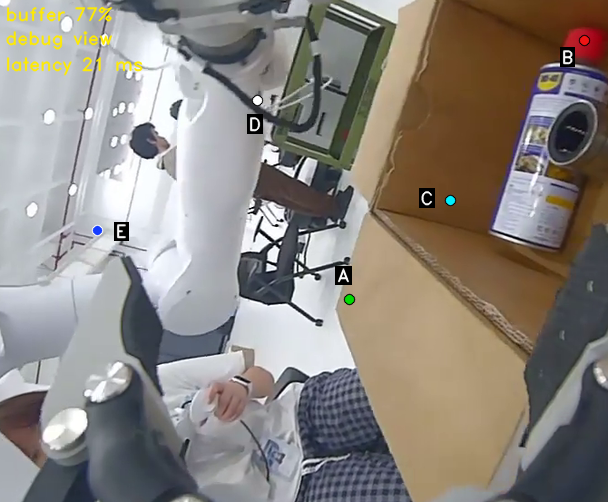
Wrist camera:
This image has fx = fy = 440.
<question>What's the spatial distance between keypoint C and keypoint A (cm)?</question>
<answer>15.5 cm</answer>
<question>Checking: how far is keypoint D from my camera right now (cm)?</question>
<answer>38.6 cm</answer>
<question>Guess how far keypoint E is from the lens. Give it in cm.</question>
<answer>656.6 cm</answer>
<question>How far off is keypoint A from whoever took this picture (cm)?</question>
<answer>45.1 cm</answer>
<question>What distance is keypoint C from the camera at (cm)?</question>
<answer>46.3 cm</answer>
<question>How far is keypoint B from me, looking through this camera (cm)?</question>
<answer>33.3 cm</answer>
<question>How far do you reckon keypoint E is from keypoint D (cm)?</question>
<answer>682.8 cm</answer>
